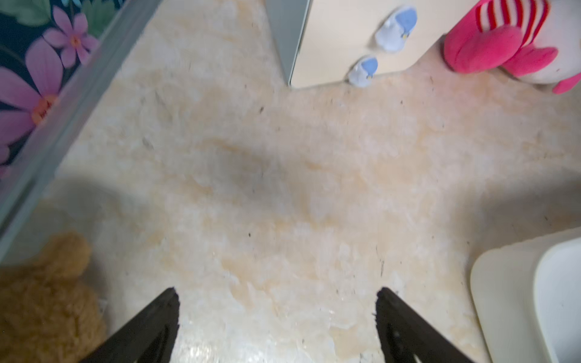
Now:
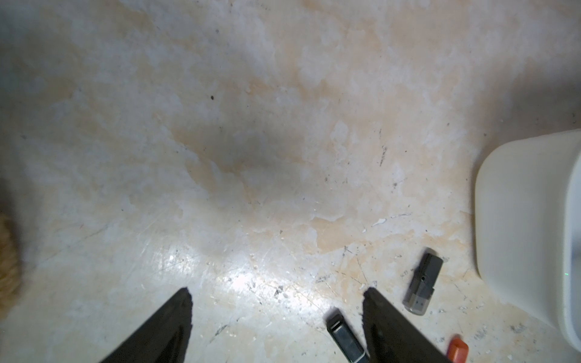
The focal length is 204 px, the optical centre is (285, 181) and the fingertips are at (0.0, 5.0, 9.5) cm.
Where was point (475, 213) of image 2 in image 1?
[478, 315]
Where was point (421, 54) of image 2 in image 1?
[399, 187]
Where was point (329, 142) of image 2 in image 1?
[336, 260]
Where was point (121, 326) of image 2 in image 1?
out of view
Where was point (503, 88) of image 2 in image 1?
[473, 204]
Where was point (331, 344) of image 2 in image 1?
out of view
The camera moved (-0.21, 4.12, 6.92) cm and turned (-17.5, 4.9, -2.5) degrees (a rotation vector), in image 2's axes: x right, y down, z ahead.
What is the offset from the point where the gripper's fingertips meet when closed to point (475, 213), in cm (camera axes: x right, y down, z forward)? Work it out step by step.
Same point in image 1: (478, 315)
Lens distortion: small
Without the rotation = (478, 315) rotated by (17.5, -4.9, 2.5) degrees = (422, 239)
Disparity in x = 422 - 475 = -53 px
Pixels from centre = 422 - 285 = 137 px
Depth = (focal length * move right - pixels from centre * move ahead) / disparity = (204 * (-0.21) - 137 * 6.92) / (-53) = (-42.84 - 948.04) / (-53) = -990.88 / (-53) = 18.7 cm
Right of the camera: about 17.6 cm
Down from the camera: about 2.8 cm
From the fingertips = (right, down, depth) - fingertips = (17.6, 2.8, 18.7) - (0.0, 5.0, 9.5) = (17.6, -2.2, 9.2) cm
If I closed now, would that point be between the fingertips? no
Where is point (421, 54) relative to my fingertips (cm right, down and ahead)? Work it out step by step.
Same point in image 1: (399, 187)
Lens distortion: small, but non-square pixels can throw off triangulation
Depth by eye: about 17.7 cm
Right of the camera: about 11.9 cm
Down from the camera: about -10.4 cm
From the fingertips = (right, down, depth) - fingertips = (11.9, -10.4, 17.7) - (0.0, 5.0, 9.5) = (11.9, -15.4, 8.2) cm
If I closed now, would that point be between the fingertips? no
